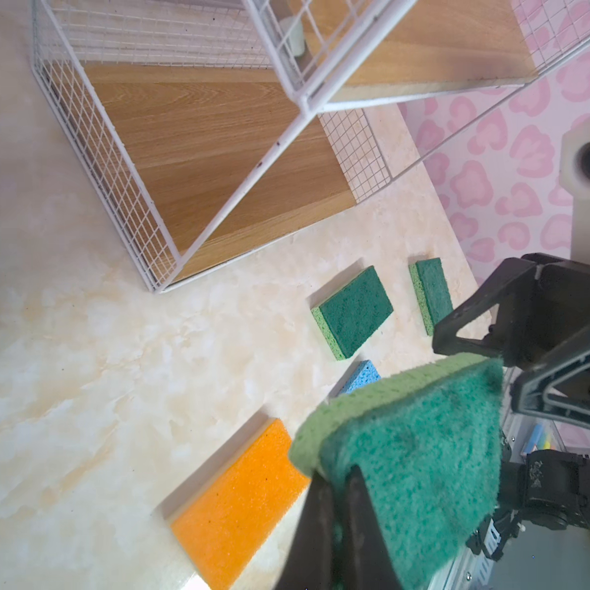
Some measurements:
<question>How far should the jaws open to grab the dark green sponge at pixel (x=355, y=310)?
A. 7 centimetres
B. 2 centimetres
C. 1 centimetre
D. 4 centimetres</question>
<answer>A. 7 centimetres</answer>
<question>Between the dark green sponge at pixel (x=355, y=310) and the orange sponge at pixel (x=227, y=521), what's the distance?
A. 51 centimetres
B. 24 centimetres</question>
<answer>B. 24 centimetres</answer>
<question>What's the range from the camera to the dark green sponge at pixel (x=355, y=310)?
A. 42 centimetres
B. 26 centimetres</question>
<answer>A. 42 centimetres</answer>
